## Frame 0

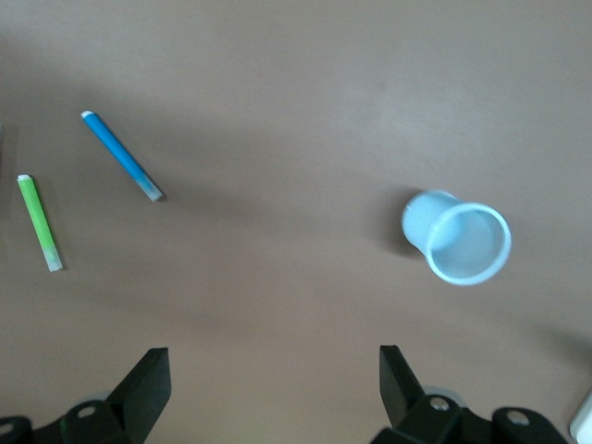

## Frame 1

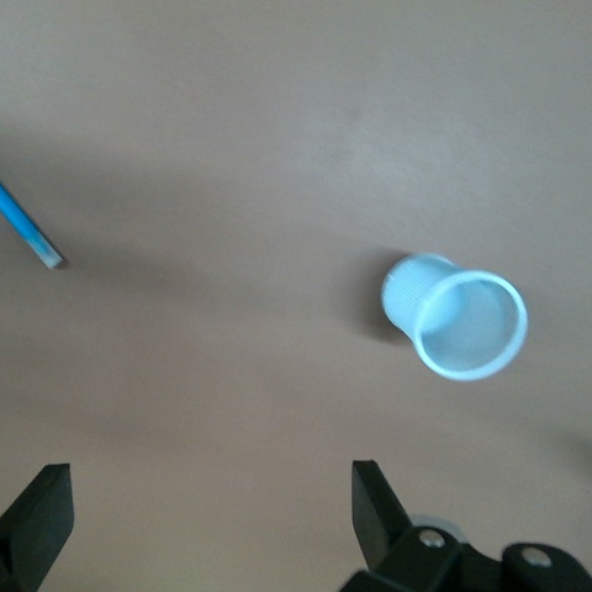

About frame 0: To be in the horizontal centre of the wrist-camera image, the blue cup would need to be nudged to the left.
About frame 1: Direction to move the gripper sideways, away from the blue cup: left.
